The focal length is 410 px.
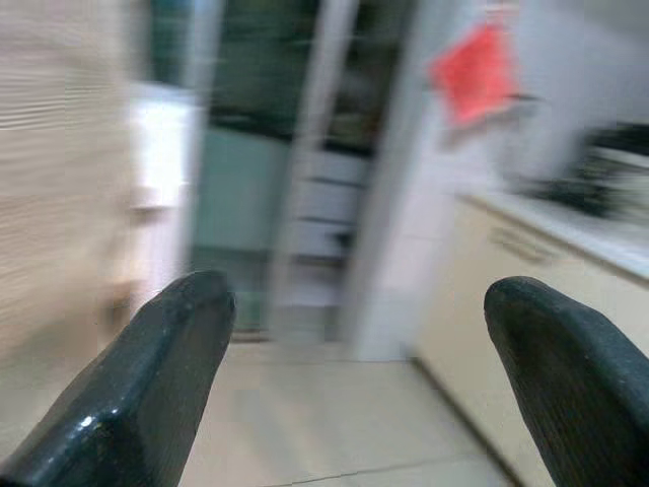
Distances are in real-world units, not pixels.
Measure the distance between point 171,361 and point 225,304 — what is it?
1.03 inches

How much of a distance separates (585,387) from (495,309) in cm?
3.2

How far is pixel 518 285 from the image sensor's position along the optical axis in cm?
9.0

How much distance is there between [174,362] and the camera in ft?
0.222

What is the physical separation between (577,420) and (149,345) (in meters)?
0.070

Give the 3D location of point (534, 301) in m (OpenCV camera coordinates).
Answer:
(0.041, 0.011, 0.082)

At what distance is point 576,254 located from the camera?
95.3cm

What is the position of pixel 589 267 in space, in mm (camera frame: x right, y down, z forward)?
(589, 48, 937)

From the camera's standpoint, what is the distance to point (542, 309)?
0.080 metres

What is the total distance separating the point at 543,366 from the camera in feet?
0.255

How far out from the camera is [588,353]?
0.067m

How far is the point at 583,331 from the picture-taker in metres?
0.070

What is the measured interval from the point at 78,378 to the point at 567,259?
108.5cm

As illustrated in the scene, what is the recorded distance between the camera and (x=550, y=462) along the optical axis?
7.7cm

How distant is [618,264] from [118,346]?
105.8 centimetres

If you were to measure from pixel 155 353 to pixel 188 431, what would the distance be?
23mm

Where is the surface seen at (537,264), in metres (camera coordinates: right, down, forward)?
(0.509, 0.044, 1.013)

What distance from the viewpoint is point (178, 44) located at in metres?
0.947
